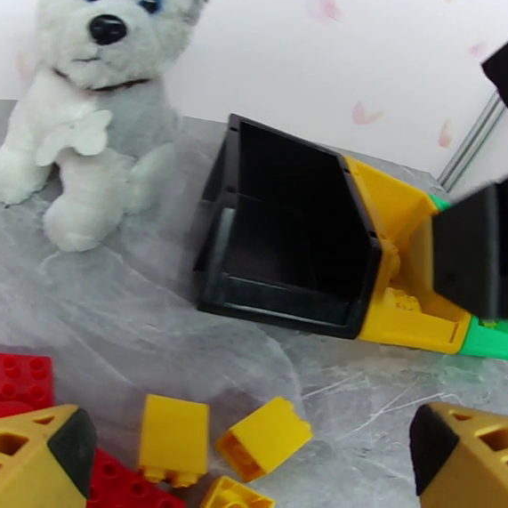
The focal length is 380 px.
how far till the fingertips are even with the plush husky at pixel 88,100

Approximately 16.0 cm

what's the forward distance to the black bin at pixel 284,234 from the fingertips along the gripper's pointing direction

Approximately 26.5 cm

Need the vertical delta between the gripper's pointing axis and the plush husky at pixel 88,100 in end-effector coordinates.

Up 7.1 cm

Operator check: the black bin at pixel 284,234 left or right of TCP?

Right

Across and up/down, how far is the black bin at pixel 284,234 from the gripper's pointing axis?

Right 2.8 cm; down 7.1 cm

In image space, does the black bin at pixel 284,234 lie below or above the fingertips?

Above

